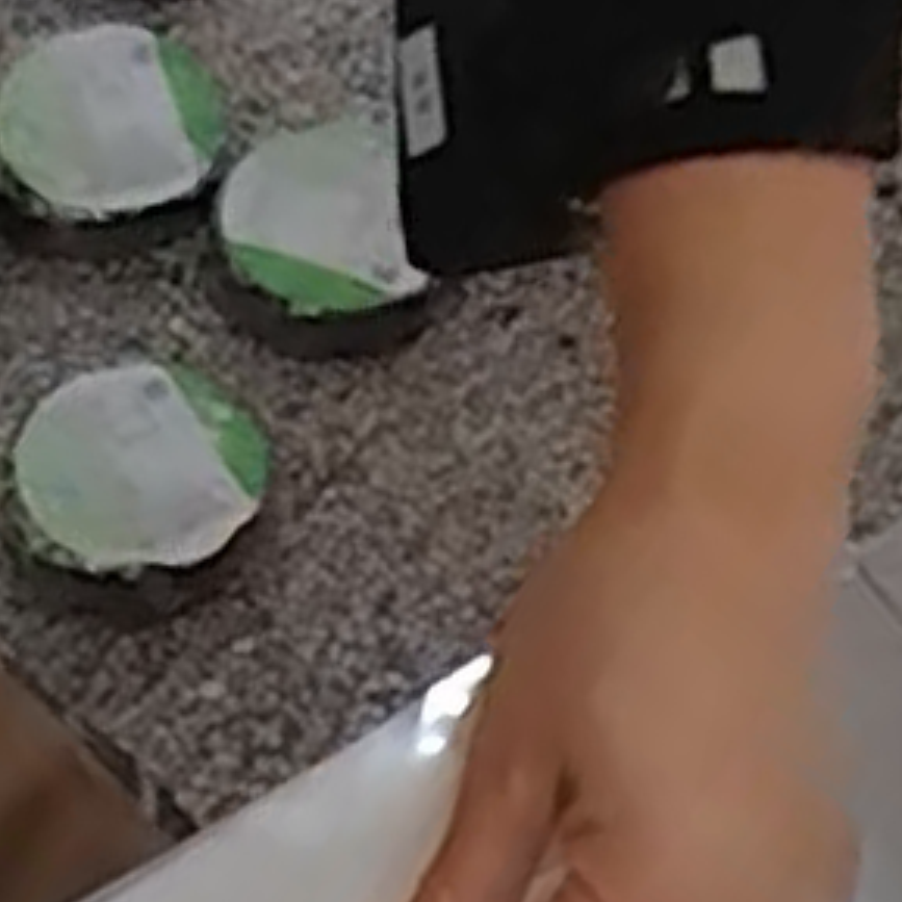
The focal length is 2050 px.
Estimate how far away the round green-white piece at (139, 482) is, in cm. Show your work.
Edges: (10, 469), (268, 469)
True span ≈ 16.2 cm
Span in the image = 268 − 10 = 258 px
Depth = focal length × true span ÷ span in the image = 2050 × 16.2 ÷ 258 = 128.7 cm
